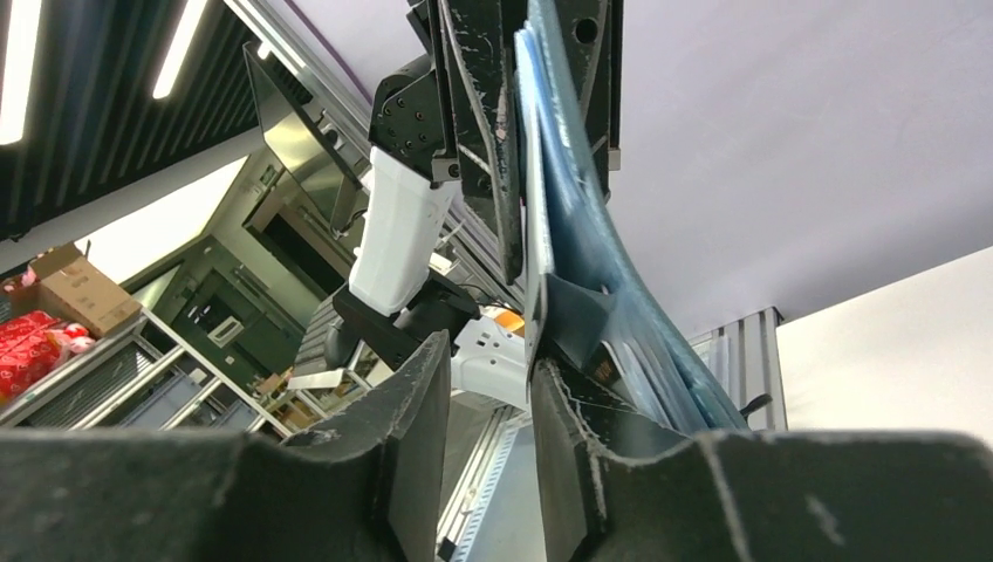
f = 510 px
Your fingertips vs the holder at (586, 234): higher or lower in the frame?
Lower
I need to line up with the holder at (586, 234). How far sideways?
Right: 0.8 in
